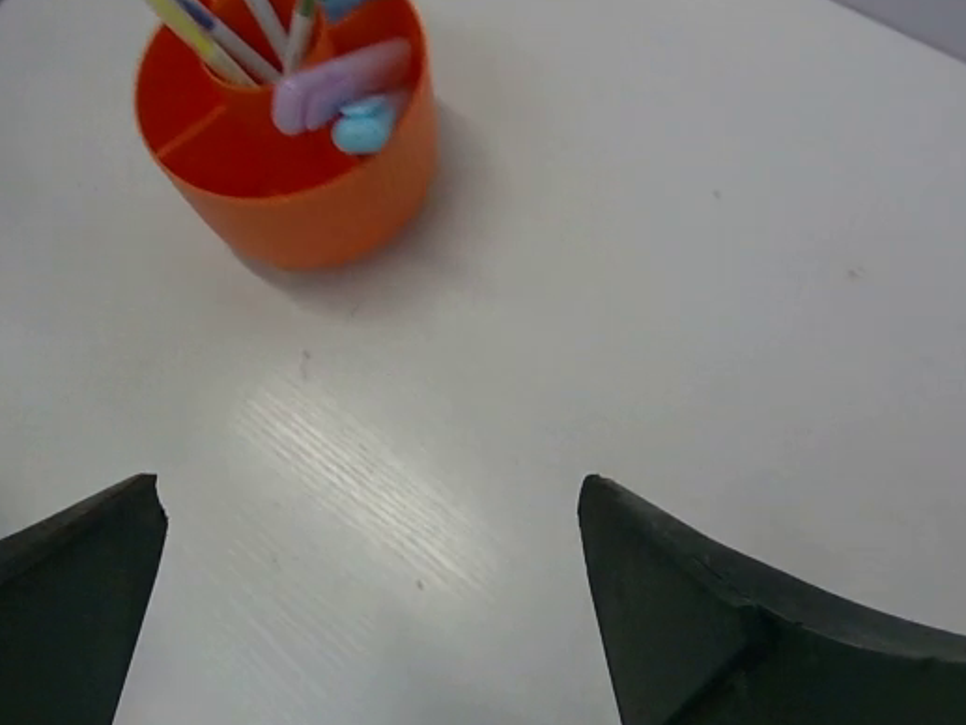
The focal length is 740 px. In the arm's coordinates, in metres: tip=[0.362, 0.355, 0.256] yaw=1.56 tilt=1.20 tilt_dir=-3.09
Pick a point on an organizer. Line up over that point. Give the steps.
Organizer: at (296, 204)
Going straight down, the gripper lands at: (462, 585)
Error right in the image: about -0.065 m
Error up in the image: about 0.162 m
Image right, in the arm's axes = (cos(yaw), sin(yaw)) = (cos(1.56), sin(1.56)) = (0.011, 1.000)
Image up, in the arm's axes = (-sin(yaw), cos(yaw)) = (-1.000, 0.011)
Move = error right * image right + error up * image up = -0.065 * (0.011, 1.000) + 0.162 * (-1.000, 0.011) = (-0.163, -0.063) m
Target = tip + move = (0.362, 0.355) + (-0.163, -0.063) = (0.199, 0.292) m
Distance to move = sqrt((-0.163)^2 + (-0.063)^2) = 0.175 m
Lined up before the move (within 0.02 m)? 0.175 >= 0.02, so no
